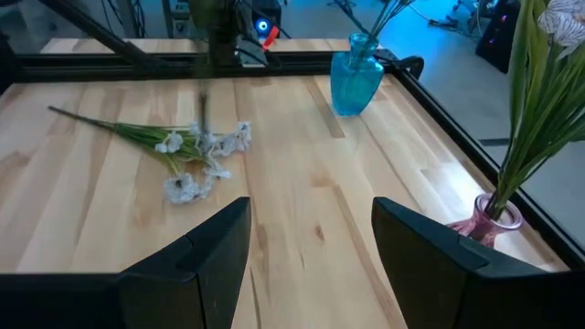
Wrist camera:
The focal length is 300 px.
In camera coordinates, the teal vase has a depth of 18.3 in.
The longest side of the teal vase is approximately 5.2 in.
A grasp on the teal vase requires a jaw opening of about 3.4 in.
